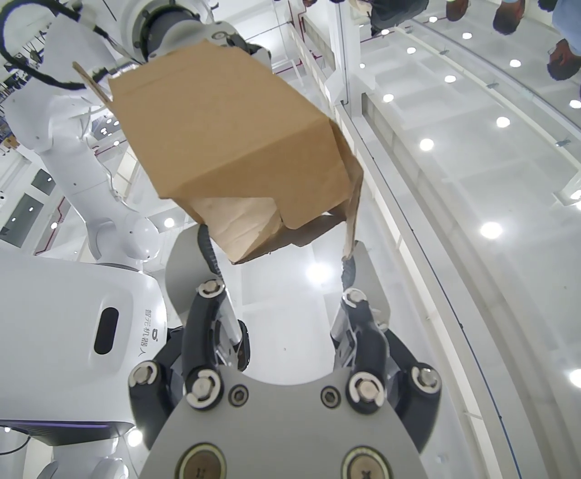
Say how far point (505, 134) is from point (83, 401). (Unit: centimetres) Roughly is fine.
565cm
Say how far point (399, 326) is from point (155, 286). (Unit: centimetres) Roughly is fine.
465cm
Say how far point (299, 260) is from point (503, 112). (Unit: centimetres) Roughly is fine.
484cm
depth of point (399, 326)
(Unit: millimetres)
4083mm
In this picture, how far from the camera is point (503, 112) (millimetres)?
3448mm
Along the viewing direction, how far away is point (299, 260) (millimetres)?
5472mm
